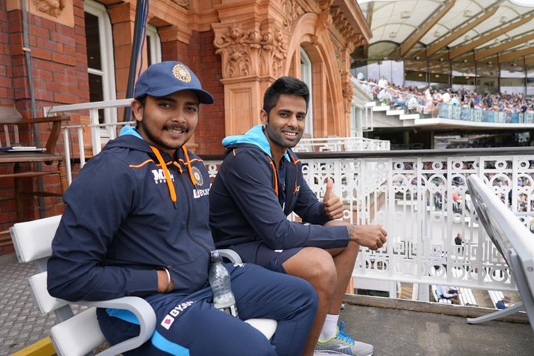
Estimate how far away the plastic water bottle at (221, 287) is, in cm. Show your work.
Edges: (213, 250), (226, 313)
True size ~ 25.9 cm
Size in pixels = sqrt((226 - 213)**2 + (313 - 250)**2) = 64 px
Focal length ~ 390 px
Depth = focal length * true size / size in pixels = 390 * 25.9 / 64 = 157.8 cm
